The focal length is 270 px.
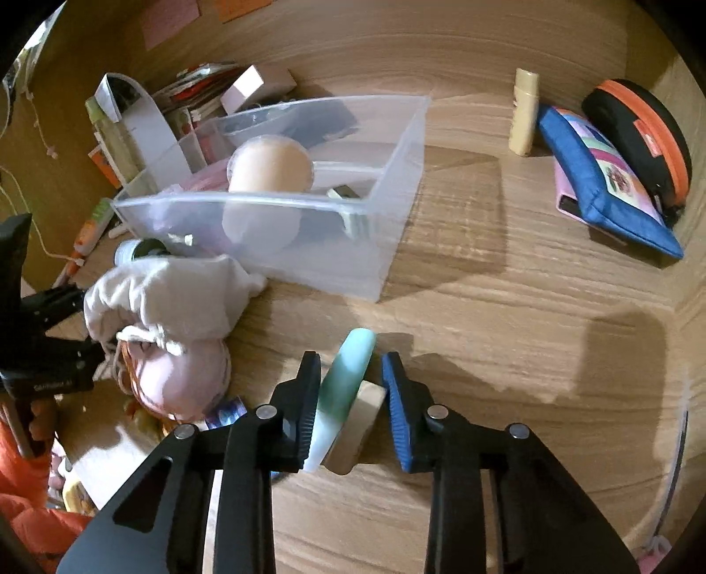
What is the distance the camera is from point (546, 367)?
4.53 inches

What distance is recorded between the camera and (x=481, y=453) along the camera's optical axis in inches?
2.39

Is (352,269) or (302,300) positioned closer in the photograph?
(352,269)

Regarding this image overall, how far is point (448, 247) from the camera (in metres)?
0.17

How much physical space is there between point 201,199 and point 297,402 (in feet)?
0.38

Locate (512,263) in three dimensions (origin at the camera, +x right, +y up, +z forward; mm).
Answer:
(108, 20, 157)

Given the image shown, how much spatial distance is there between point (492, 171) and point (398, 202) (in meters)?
0.15

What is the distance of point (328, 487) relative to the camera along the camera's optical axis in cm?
10.3

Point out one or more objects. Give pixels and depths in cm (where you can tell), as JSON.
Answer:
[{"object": "pink pouch", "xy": [184, 380], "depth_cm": 11.1}, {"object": "mint-green eraser", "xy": [348, 380], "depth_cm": 11.0}, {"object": "cream tube", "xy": [523, 115], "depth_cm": 19.1}, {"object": "orange-black case", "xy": [640, 141]}, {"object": "blue pouch", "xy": [605, 176]}, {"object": "beige eraser", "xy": [364, 413], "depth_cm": 10.4}]

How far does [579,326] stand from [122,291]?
0.794ft

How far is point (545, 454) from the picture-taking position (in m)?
0.05

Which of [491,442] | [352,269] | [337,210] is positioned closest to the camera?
[491,442]

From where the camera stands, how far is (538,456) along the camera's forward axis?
0.05 metres

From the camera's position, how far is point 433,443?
6.7cm

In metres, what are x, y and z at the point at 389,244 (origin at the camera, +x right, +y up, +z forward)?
(0.023, 0.028, 0.151)

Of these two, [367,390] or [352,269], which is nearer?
[367,390]

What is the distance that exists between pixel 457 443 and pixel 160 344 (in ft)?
0.40

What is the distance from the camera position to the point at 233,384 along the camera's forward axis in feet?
0.46
